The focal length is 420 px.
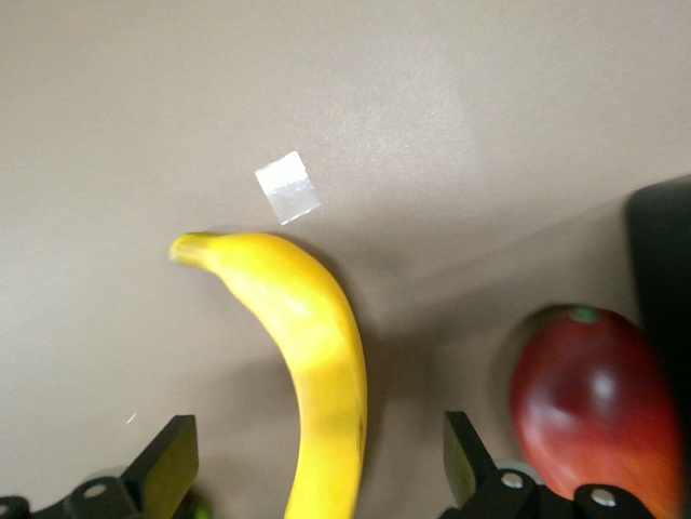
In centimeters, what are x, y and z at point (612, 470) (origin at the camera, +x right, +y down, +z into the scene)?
(10.0, 7.8, 15.7)

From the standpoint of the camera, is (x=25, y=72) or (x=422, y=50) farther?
(x=25, y=72)

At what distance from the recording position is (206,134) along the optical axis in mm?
205

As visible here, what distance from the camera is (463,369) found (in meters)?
0.213

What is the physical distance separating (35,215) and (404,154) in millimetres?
198

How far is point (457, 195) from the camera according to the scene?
0.650 ft

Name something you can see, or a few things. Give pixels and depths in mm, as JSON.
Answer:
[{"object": "banana", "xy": [314, 356], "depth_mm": 186}]

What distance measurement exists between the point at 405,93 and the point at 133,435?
0.239m

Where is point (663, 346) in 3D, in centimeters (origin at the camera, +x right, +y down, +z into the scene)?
(14.1, 3.7, 18.5)

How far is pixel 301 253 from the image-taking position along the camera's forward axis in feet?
0.649

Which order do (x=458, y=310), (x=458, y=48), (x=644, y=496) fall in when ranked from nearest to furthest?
1. (x=644, y=496)
2. (x=458, y=48)
3. (x=458, y=310)

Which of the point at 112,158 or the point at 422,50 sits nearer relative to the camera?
the point at 422,50

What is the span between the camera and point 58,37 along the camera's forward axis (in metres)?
0.204

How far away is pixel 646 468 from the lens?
0.156 m

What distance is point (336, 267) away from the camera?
0.211 metres

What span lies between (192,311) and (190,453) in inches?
3.68

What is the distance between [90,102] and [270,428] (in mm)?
194

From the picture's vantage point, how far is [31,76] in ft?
0.685
